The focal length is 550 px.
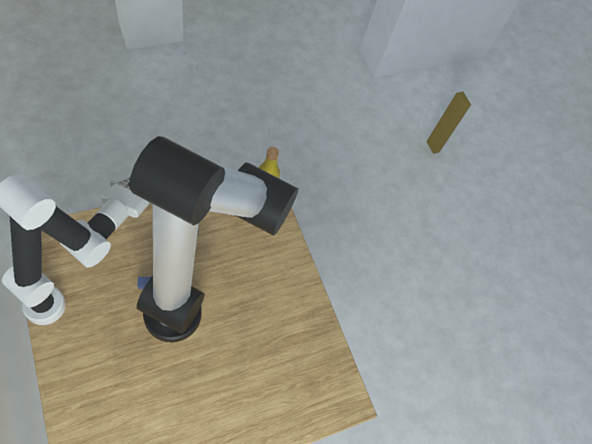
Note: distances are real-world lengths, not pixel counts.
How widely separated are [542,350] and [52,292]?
1.889 m

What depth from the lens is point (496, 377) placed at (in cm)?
217.8

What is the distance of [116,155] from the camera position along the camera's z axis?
7.796 ft

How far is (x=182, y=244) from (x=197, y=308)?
34.0cm

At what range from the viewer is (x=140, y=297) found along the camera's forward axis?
4.049 ft

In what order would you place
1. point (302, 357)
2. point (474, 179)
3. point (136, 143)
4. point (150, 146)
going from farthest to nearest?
1. point (474, 179)
2. point (136, 143)
3. point (302, 357)
4. point (150, 146)

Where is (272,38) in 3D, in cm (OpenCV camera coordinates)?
(-12.0, -95.1, 284.3)

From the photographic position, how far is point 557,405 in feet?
7.102

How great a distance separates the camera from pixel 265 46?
9.206 feet

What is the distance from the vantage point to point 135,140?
7.958 ft

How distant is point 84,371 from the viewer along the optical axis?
1.276 metres

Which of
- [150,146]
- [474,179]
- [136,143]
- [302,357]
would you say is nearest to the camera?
[150,146]

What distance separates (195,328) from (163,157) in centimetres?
59.6

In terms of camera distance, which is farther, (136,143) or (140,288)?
(136,143)

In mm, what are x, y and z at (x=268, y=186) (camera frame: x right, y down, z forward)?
(-53, -69, 1060)

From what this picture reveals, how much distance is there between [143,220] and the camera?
4.845ft

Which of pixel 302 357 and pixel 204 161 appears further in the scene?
pixel 302 357

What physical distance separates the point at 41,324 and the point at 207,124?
4.655 ft

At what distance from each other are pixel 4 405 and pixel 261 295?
0.621m

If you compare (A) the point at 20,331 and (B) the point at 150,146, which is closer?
(B) the point at 150,146

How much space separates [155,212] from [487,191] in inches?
79.34

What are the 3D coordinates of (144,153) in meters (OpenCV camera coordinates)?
(-0.238, -0.108, 0.864)

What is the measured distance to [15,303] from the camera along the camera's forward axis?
1491mm
